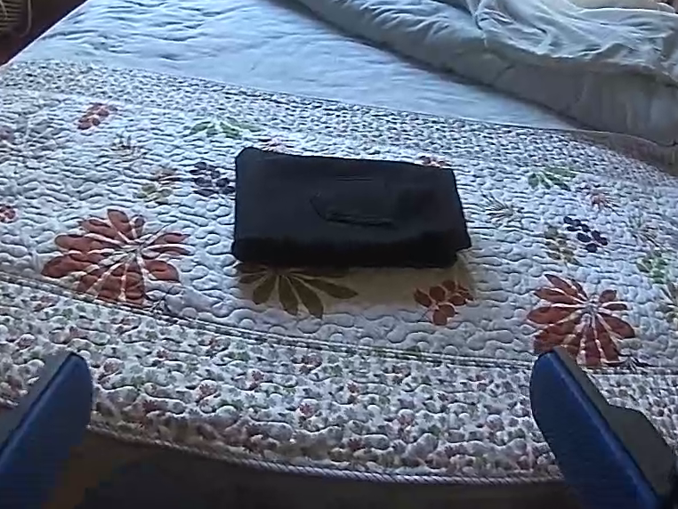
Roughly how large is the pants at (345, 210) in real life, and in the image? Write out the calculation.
True span ≈ 30.5 cm
Endpoints: (234, 206), (464, 216)
Apparent span = √((464 - 234)² + (216 - 206)²) = 230 px
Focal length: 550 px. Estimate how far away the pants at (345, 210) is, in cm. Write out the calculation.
Depth = focal length · true span / apparent span = 550 · 30.5 / 230 = 72.9 cm
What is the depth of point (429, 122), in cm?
108.6
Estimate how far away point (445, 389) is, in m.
0.56
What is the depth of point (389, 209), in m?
0.72
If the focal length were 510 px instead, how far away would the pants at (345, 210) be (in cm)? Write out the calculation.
Depth = focal length · true span / apparent span = 510 · 30.5 / 230 = 67.6 cm
